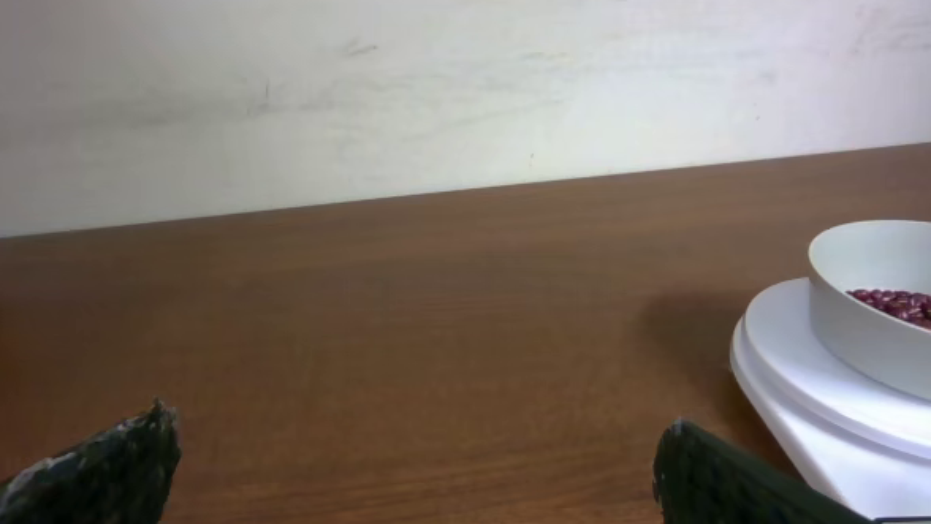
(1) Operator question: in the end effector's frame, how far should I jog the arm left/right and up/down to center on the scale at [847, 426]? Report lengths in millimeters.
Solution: Right by 206mm, then down by 108mm.
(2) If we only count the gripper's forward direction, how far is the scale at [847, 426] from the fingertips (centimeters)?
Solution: Approx. 11.7cm.
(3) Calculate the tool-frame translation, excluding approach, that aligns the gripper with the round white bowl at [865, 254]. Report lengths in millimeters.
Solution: Right by 266mm, then down by 59mm.
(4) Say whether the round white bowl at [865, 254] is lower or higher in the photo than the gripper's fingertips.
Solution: Higher.
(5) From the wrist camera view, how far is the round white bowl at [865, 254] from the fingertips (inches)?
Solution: Approx. 13.5in.
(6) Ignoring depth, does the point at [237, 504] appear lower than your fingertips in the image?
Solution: Yes.
